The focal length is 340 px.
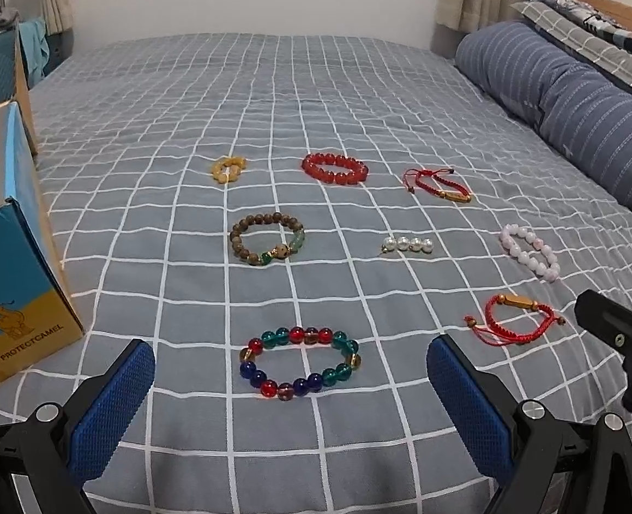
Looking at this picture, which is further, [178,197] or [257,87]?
[257,87]

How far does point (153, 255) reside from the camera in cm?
24.4

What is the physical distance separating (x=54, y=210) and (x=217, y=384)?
26.0 centimetres

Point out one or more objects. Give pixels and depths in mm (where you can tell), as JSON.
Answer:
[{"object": "red bead bracelet", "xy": [335, 169]}, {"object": "bed", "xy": [347, 83], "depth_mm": 756}, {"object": "multicoloured glass-bead bracelet", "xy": [300, 360]}, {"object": "wooden-bead bracelet", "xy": [269, 239]}]

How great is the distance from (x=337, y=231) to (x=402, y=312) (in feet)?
0.31

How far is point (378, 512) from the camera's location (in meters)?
0.13

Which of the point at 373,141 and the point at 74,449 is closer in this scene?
the point at 74,449

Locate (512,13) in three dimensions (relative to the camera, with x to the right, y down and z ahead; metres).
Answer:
(0.760, -0.896, 0.842)

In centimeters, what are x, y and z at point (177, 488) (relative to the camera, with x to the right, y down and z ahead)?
(-6.8, 12.0, 13.1)

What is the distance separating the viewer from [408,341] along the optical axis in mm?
214

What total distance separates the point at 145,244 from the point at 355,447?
218mm

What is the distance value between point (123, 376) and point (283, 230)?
0.706 ft

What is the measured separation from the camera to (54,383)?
5.91 inches

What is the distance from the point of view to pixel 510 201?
0.38 meters

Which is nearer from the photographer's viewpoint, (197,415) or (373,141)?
(197,415)

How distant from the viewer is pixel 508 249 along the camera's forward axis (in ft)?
1.00

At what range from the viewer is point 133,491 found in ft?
0.41

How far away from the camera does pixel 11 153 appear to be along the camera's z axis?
133mm
